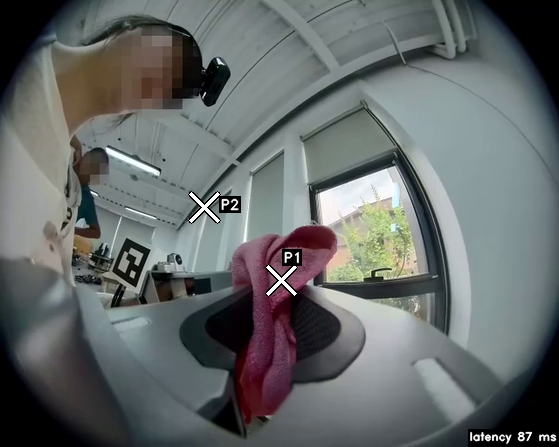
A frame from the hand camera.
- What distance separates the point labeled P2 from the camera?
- The depth is 10 feet.
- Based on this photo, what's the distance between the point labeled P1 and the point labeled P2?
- Roughly 11 feet.
